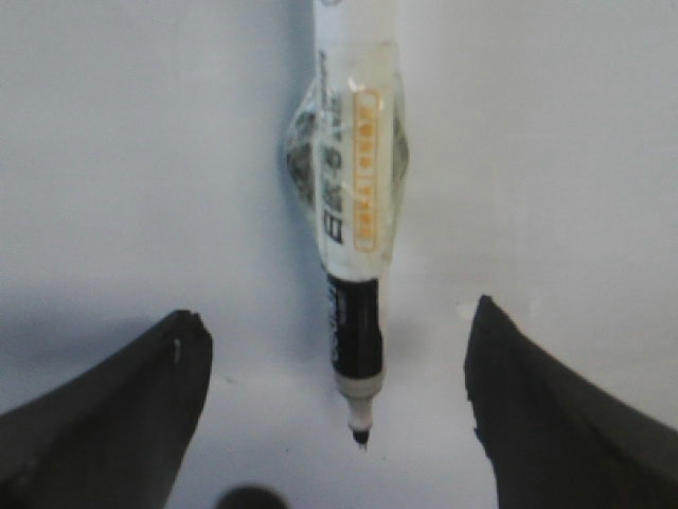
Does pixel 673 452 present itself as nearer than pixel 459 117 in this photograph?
Yes

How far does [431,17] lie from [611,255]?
3.53 inches

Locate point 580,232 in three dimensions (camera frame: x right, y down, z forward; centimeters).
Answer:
(7.0, 0.1, 15.2)

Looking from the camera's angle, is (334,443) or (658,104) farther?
(334,443)

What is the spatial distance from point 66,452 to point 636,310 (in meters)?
0.164

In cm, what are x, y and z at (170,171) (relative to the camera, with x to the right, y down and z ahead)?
(-4.2, -1.5, 13.0)

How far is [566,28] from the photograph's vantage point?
0.130 m

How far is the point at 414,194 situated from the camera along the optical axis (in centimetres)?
14.1

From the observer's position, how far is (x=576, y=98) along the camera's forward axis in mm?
136

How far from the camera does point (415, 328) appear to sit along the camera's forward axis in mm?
159

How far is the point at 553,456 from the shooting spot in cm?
8.9

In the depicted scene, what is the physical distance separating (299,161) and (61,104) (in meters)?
0.056

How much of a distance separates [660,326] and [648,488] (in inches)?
4.69

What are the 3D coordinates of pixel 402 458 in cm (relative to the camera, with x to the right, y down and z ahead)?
(2.2, 8.1, 18.6)

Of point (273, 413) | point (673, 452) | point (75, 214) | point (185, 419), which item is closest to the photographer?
point (673, 452)

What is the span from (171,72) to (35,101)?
0.032 meters

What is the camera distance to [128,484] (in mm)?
92

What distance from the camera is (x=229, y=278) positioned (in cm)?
14.5

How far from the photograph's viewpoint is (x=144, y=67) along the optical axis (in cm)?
11.8

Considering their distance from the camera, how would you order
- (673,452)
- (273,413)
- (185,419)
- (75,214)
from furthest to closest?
1. (273,413)
2. (75,214)
3. (185,419)
4. (673,452)

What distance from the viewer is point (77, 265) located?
5.51 inches

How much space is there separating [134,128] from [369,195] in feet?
0.191

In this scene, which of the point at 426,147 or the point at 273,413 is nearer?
the point at 426,147
